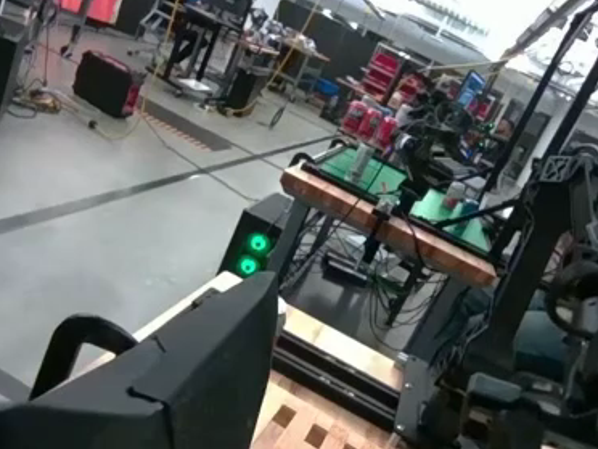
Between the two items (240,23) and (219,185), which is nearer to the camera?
(219,185)

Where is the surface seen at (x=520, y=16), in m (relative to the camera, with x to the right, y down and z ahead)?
(2.155, -2.029, 4.789)

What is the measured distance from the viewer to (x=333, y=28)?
5.58 metres

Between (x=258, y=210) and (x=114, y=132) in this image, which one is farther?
(x=114, y=132)

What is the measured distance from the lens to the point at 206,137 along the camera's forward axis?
471.1 centimetres

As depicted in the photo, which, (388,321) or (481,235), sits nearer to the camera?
(481,235)

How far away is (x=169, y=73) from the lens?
5.41 meters

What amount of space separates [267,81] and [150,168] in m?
2.73

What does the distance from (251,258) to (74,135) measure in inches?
76.41

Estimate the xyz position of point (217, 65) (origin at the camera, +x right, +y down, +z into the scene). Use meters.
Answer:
(-0.891, -1.780, 5.882)

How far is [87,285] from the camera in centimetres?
221.5

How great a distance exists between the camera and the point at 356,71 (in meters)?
5.67

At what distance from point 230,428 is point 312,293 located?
2.64 m

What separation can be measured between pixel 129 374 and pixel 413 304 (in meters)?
2.93

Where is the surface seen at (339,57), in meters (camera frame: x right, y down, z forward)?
(0.457, -1.846, 5.665)

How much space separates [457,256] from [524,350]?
440 millimetres

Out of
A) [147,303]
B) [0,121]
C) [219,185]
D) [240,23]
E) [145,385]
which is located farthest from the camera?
[240,23]

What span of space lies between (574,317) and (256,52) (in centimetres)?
569.8

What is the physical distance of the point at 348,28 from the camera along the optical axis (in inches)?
217.62

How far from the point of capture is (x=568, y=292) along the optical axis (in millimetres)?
414

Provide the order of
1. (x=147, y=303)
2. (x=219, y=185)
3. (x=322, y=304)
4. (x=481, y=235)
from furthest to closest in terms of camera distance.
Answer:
(x=219, y=185)
(x=322, y=304)
(x=147, y=303)
(x=481, y=235)

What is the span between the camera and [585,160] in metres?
0.56

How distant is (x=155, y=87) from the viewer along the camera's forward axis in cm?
544.0
